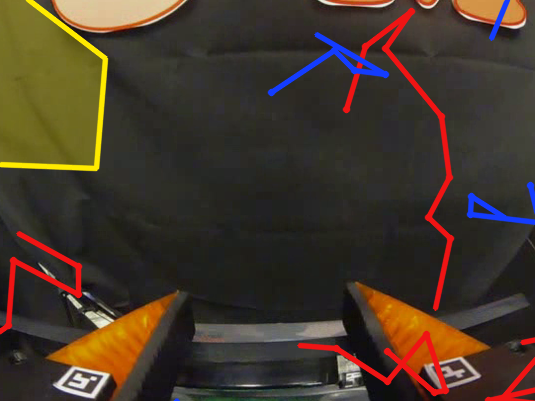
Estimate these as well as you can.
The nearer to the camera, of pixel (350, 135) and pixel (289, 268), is pixel (350, 135).
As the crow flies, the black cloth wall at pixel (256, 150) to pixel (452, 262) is 549 mm.
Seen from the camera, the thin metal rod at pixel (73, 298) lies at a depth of 712 mm.
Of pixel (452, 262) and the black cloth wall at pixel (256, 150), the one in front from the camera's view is the black cloth wall at pixel (256, 150).
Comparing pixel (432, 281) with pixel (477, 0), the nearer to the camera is pixel (477, 0).
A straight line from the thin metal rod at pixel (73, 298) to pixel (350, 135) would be 820 mm long.
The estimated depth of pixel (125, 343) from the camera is 102 mm.
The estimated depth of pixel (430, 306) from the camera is 769 mm.
